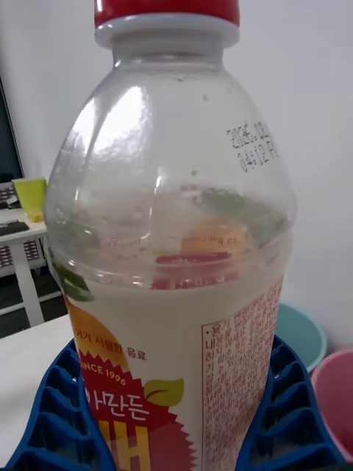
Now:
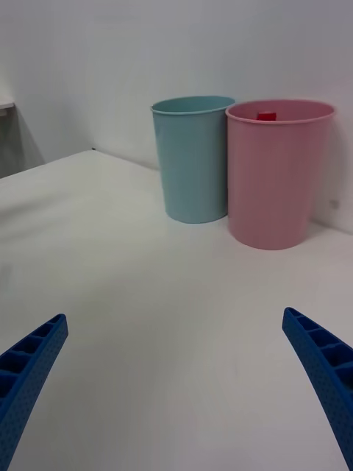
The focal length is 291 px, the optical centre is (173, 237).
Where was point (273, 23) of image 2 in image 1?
out of view
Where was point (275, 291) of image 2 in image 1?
out of view
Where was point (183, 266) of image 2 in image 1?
out of view
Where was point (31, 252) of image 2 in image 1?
out of view
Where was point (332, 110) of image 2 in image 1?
out of view
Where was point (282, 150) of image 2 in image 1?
out of view
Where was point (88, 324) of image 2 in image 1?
out of view
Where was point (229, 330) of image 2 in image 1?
out of view
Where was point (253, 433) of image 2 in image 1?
out of view
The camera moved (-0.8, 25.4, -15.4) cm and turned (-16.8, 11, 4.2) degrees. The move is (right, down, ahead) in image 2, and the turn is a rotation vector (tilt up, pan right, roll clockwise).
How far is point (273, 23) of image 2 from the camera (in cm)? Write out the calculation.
In image 1: out of view, so can't triangulate
Estimated depth ≈ 47.3 cm
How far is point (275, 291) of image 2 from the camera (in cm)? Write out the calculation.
In image 1: out of view, so can't triangulate
Estimated depth ≈ 43.1 cm
